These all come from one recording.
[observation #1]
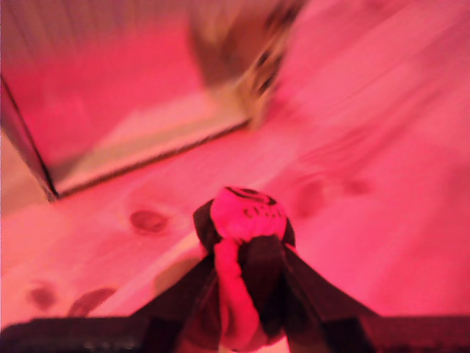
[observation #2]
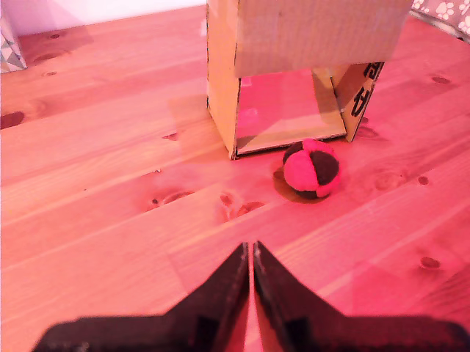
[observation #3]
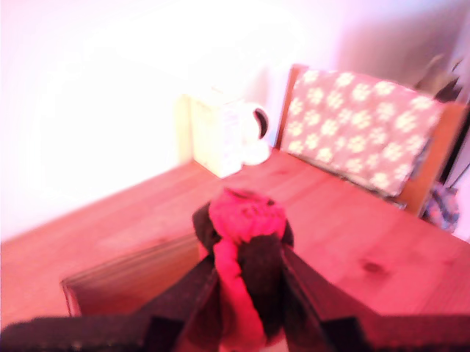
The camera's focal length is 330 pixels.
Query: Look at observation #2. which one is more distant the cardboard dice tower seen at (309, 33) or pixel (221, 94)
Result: It would be pixel (221, 94).
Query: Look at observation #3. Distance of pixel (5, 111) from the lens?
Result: 42.4cm or so.
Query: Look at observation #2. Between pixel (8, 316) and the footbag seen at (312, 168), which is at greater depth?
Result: the footbag seen at (312, 168)
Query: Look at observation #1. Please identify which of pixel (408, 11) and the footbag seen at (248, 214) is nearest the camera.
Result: The footbag seen at (248, 214) is nearer.
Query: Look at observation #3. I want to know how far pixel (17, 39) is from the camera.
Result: Depth: 40.0cm.
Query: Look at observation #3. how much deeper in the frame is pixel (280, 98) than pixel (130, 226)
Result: Depth difference is 27.9cm.
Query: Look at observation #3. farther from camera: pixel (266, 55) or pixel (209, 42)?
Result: Probably pixel (266, 55).
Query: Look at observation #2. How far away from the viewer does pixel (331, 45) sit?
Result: About 29.1cm.
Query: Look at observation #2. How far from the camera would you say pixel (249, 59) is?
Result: Depth: 27.6cm.
